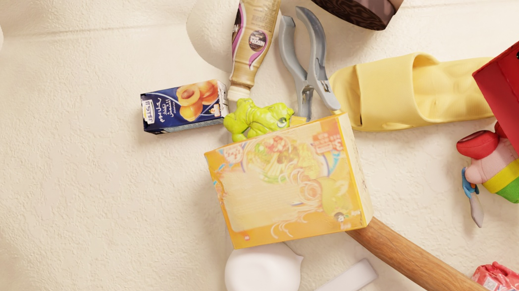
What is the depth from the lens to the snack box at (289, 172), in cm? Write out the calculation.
Edges: (220, 205), (361, 167)
Real span across the line of sight ≈ 20.0 cm
Span in the image = sqrt((361 - 220)^2 + (205 - 167)^2) = 146 px
Focal length ≈ 450 px
Distance from the camera = focal length * real span / span in the image = 450 * 20.0 / 146 = 61.6 cm
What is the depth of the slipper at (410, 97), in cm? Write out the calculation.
Edges: (328, 80), (491, 59)
Real span across the line of sight ≈ 22.2 cm
Span in the image = sqrt((491 - 328)^2 + (80 - 59)^2) = 164 px
Distance from the camera = focal length * real span / span in the image = 450 * 22.2 / 164 = 60.9 cm
